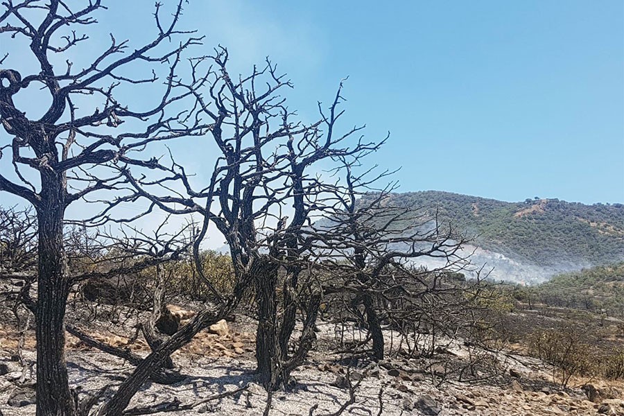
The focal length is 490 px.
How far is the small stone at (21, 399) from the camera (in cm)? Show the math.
Endpoints: (7, 400), (35, 401)
Physical span ≈ 27.2 cm
Span in the image = √((35 - 7)² + (401 - 400)²) = 28 px
Distance from the camera = focal length × physical span / span in the image = 490 × 27.2 / 28 = 476.0 cm
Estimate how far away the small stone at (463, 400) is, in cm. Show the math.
Endpoints: (455, 396), (474, 403)
Physical span ≈ 26.1 cm
Span in the image = √((474 - 455)² + (403 - 396)²) = 20 px
Distance from the camera = focal length × physical span / span in the image = 490 × 26.1 / 20 = 639.5 cm
